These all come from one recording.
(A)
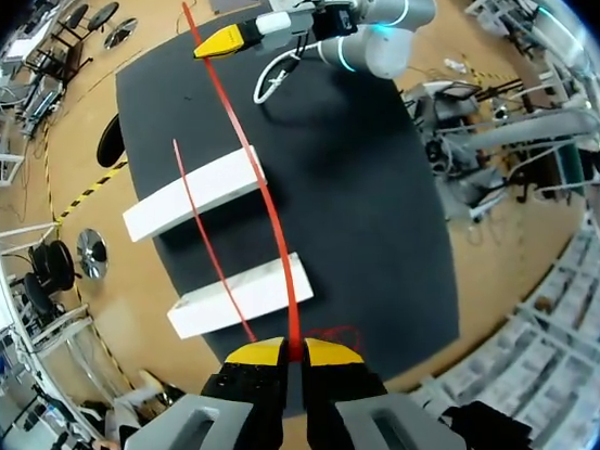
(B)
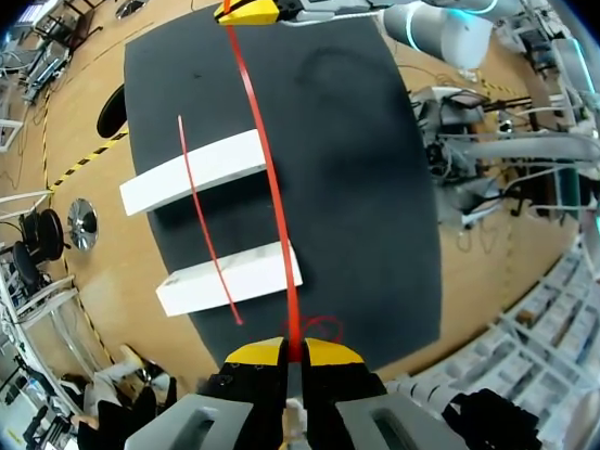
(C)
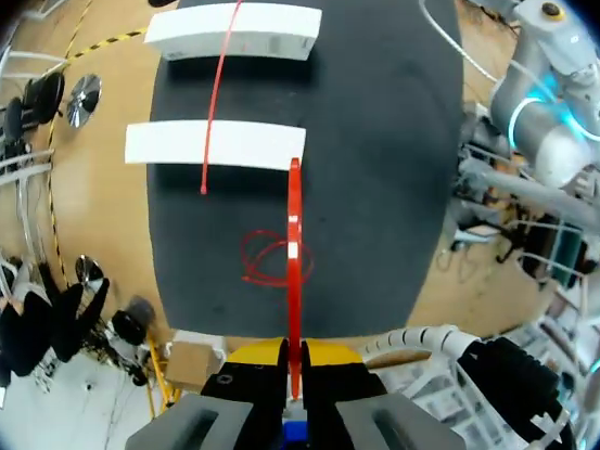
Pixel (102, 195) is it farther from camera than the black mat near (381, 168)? Yes.
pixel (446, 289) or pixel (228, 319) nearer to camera Pixel (228, 319) is in front.
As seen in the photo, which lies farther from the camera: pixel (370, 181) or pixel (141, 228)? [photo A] I think pixel (370, 181).
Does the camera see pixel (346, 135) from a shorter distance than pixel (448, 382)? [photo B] Yes.
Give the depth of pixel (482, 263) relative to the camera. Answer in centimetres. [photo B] That's 151.5cm.
